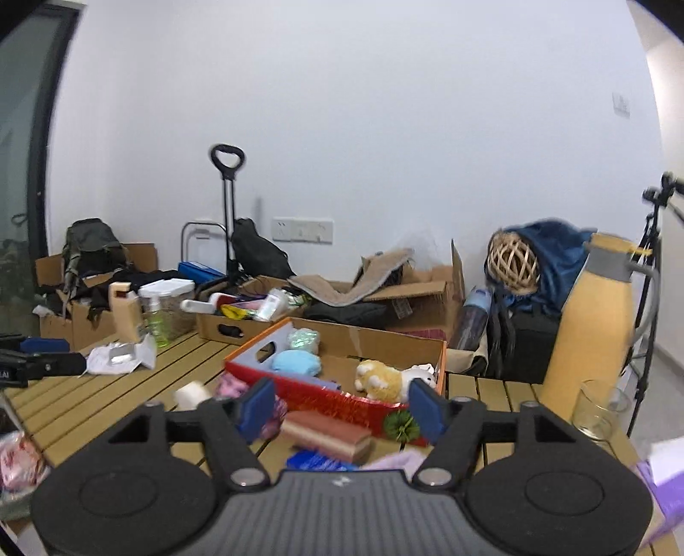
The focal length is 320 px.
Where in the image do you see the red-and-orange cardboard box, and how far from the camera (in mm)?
(338, 400), 402 mm

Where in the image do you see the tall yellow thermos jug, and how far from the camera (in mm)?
(591,325), 360 mm

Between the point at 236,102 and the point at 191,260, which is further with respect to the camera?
the point at 191,260

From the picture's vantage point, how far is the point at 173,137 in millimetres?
1217

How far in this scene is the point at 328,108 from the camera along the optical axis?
102.0cm

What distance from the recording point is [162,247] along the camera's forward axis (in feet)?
4.611

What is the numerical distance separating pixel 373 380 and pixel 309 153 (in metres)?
0.954

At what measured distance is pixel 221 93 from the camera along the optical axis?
109.8 cm

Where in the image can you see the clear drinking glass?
[598,409]

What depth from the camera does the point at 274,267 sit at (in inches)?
40.28

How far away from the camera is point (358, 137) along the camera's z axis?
1029 millimetres

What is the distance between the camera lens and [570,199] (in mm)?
859

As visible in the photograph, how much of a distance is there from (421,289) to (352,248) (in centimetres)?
51.4

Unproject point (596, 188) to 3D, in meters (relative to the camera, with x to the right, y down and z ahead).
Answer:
(0.912, -0.436, 0.812)

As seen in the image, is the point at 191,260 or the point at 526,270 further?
the point at 191,260

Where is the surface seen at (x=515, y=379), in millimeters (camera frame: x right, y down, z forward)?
(388, 158, 628)

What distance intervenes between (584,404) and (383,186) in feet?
3.096

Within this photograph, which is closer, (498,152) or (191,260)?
(498,152)

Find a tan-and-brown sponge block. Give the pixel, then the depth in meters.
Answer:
(327,430), 0.348 meters

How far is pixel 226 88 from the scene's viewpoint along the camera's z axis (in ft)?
3.563

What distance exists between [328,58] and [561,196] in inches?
39.69
